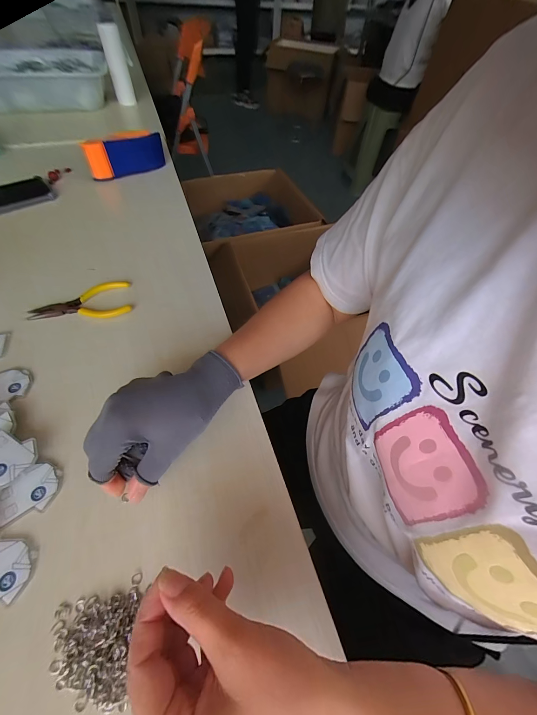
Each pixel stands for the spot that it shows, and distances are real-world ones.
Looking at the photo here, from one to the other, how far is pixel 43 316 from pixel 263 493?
0.36 metres

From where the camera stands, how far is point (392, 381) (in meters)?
0.21

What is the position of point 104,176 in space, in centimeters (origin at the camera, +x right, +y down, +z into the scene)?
(-32.5, -35.9, 57.5)

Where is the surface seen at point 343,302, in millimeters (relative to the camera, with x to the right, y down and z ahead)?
(88, -64, 341)

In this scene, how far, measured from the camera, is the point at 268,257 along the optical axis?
3.821 feet

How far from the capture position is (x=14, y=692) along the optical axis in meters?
0.20

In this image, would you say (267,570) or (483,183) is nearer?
(483,183)

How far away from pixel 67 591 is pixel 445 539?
280mm

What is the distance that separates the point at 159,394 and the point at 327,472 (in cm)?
23.9

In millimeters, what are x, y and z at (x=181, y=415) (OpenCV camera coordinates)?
(-73, 49, 244)

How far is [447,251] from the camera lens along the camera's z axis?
0.608ft

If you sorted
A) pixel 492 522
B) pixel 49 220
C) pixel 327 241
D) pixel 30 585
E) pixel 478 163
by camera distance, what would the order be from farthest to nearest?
pixel 49 220 → pixel 327 241 → pixel 30 585 → pixel 478 163 → pixel 492 522

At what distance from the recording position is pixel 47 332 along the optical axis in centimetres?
36.8

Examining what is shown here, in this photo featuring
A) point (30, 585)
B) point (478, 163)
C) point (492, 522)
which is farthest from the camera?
point (30, 585)

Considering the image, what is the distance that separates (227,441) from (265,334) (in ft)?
0.39

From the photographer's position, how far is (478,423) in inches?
6.76

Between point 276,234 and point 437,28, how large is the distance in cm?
148.0

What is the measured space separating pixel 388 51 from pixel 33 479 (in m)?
2.44

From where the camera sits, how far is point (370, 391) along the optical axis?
227 millimetres

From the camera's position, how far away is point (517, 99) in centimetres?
15.6

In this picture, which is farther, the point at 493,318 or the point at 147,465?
the point at 147,465

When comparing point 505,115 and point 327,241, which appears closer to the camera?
point 505,115

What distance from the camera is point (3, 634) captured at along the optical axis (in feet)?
0.70
